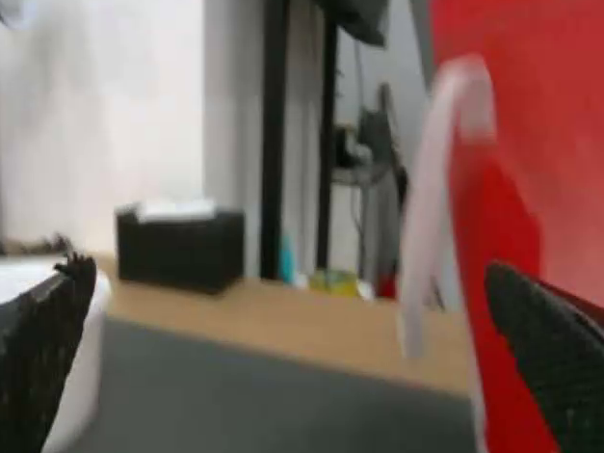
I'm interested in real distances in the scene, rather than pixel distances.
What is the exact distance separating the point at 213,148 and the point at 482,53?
74.7 cm

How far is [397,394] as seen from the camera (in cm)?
52.6

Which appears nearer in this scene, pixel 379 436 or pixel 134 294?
pixel 379 436

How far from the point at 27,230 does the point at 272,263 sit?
551 millimetres

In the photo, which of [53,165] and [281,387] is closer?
[281,387]

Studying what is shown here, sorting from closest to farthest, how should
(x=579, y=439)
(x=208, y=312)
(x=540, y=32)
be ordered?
(x=579, y=439) < (x=540, y=32) < (x=208, y=312)

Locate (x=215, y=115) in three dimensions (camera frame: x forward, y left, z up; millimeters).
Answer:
(911, 170, 161)

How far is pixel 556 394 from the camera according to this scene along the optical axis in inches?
4.06

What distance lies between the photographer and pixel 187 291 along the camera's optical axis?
77.3 cm

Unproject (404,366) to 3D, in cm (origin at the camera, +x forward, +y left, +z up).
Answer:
(58.4, -12.5, -13.0)

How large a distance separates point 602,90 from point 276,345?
48.4 centimetres

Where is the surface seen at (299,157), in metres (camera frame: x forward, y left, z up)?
(1.342, 0.011, 0.144)

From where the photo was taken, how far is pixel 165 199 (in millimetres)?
901

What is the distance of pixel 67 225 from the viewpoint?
96.4 cm

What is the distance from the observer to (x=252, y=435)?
0.443 metres

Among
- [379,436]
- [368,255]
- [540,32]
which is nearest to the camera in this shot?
[540,32]

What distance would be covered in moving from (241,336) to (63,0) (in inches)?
25.90

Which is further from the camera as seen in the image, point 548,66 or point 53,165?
point 53,165

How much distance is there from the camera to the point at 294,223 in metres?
1.328

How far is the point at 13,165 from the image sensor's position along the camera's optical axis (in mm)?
982

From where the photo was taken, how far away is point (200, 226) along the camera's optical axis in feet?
2.449

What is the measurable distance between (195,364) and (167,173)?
0.419 meters

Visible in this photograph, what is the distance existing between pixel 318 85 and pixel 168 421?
1.123 metres
